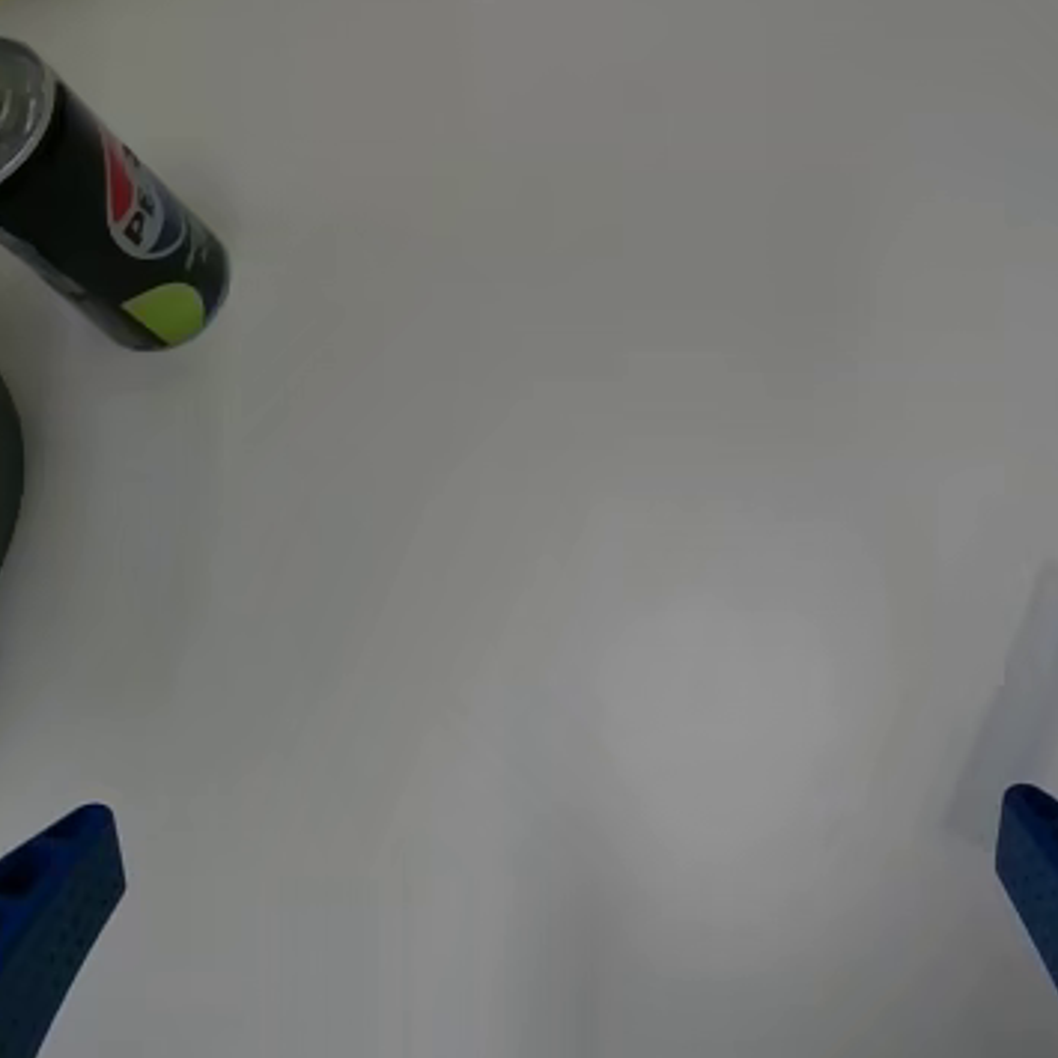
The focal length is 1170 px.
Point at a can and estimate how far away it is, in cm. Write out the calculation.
Location: (7, 141)
Opposite edges: (22, 254), (111, 131)
Size in pixels = √((111 − 22)² + (254 − 131)²) = 152 px
Physical size ≈ 4.5 cm
Distance = focal length × physical size ÷ size in pixels = 1170 × 4.5 ÷ 152 = 34.6 cm
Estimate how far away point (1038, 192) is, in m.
0.358
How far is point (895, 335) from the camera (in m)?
0.355
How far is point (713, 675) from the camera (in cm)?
33.8
